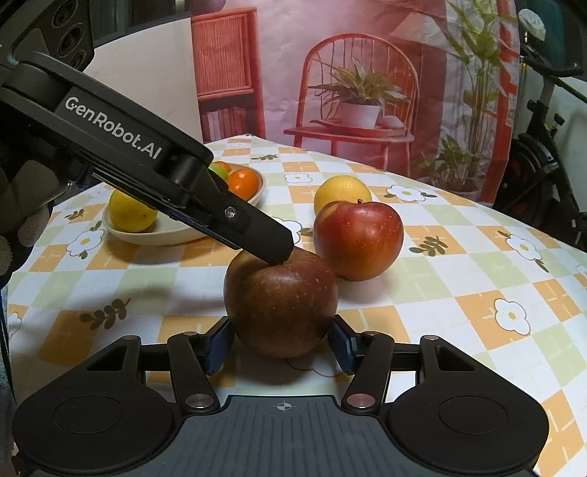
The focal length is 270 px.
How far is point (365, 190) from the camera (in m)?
0.229
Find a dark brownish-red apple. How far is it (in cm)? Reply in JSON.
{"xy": [280, 308], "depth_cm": 10.8}
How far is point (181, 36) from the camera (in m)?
0.811
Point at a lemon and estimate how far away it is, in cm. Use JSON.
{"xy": [131, 216], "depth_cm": 24.1}
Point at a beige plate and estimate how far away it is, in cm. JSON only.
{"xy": [176, 234], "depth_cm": 22.5}
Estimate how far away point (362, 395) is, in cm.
5.8
